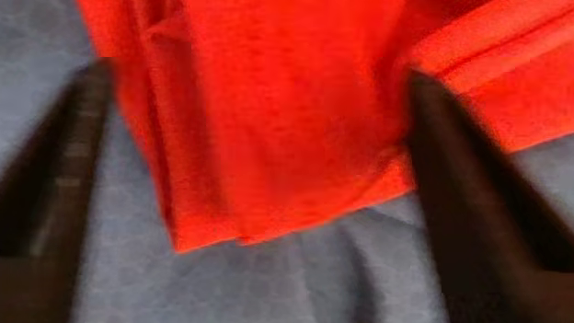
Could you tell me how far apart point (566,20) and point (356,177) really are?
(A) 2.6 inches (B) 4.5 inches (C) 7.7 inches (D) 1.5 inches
(A)
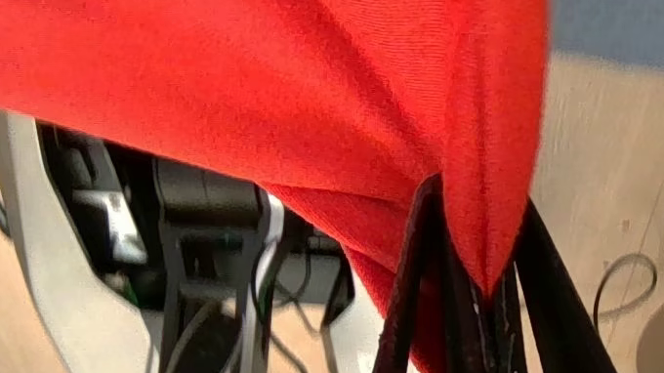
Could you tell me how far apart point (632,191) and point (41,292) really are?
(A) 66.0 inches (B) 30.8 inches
(B)
